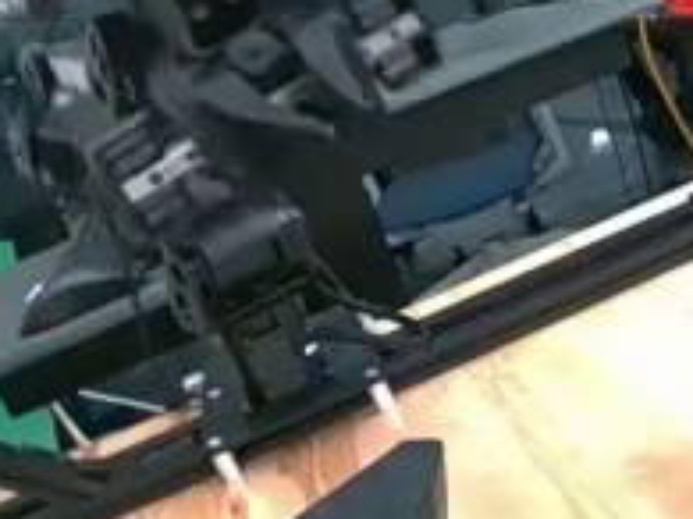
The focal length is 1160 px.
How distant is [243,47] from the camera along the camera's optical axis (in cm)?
58.5

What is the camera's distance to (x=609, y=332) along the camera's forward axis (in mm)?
712

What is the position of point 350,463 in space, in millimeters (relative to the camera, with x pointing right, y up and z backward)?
(5, -122, -693)

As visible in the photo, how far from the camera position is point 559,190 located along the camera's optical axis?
10.934 ft

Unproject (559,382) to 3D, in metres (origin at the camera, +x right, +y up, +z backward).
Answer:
(0.128, -0.072, -0.669)

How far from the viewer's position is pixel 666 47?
2.733 metres

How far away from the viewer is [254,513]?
26.99 inches

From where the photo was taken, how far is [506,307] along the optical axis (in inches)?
31.95

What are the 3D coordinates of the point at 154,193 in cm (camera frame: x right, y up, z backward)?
(-8.7, 3.1, -57.4)

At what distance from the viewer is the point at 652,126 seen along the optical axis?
127.85 inches

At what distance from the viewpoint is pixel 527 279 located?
843mm

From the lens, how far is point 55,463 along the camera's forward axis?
798mm
